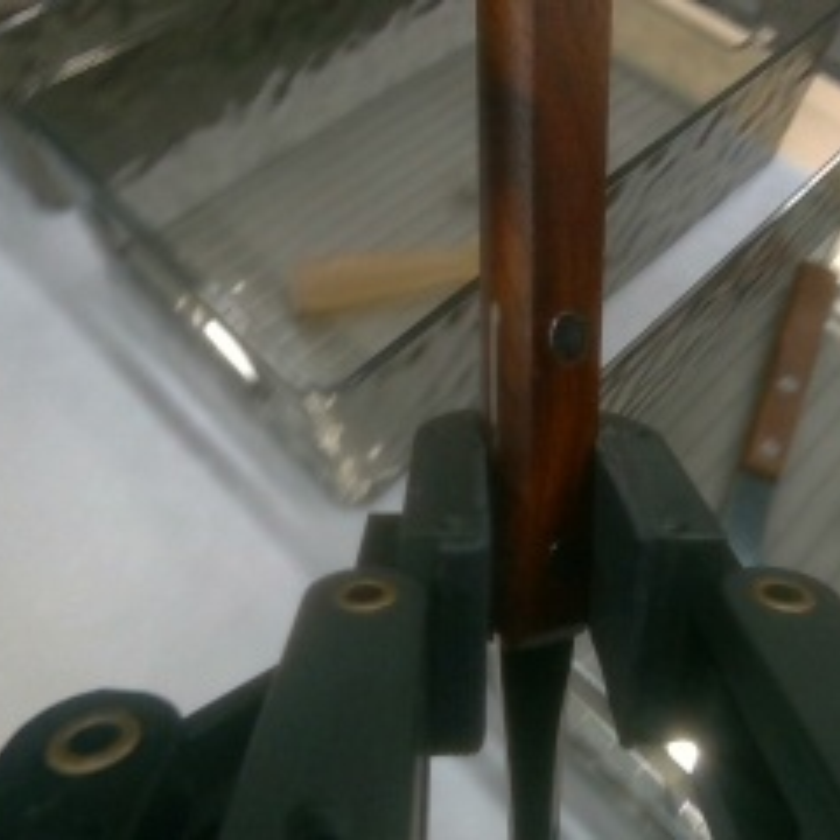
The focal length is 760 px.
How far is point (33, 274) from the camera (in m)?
0.293
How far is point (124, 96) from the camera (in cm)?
25.6
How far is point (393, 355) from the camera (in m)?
0.192
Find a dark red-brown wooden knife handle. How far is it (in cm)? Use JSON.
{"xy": [544, 36], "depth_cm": 7.5}
